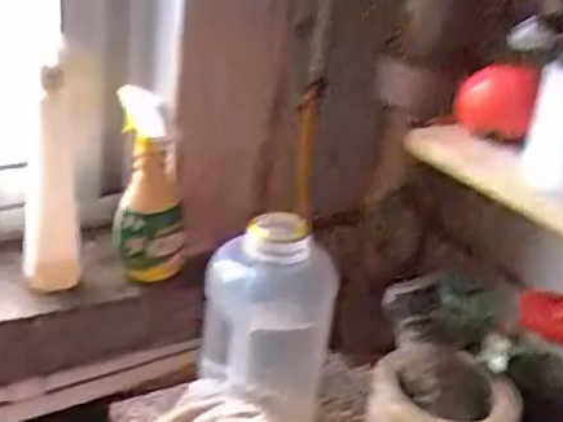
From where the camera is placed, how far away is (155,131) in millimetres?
797

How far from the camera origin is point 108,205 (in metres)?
0.897

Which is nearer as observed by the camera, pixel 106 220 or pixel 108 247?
pixel 108 247

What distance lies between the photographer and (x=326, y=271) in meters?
0.720

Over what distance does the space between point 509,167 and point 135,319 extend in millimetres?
427

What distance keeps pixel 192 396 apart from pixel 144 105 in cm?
29.2

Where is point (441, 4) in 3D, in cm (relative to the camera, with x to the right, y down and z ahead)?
(17.5, -22.6, 84.7)

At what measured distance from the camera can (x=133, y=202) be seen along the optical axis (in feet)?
2.687

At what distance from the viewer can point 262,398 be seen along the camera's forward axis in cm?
74.0

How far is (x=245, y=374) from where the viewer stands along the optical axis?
2.438 feet

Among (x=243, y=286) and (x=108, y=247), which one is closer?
(x=243, y=286)

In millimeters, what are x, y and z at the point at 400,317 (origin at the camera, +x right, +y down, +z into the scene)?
(105, 94, 683)

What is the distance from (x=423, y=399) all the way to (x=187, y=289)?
29.7 centimetres

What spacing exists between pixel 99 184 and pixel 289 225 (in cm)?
29.8

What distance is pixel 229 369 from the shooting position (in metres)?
0.741

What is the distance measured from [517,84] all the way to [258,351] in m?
0.335

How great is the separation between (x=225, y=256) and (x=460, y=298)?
0.264 m

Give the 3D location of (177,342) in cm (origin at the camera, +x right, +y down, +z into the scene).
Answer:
(-12.0, 15.2, 88.2)

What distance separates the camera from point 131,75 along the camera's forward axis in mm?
853

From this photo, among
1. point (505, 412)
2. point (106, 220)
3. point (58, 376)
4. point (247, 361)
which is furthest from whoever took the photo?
point (106, 220)

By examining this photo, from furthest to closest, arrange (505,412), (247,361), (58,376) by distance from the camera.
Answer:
(58,376)
(247,361)
(505,412)

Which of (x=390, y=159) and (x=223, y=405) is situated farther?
(x=390, y=159)

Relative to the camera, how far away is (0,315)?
75.4 cm
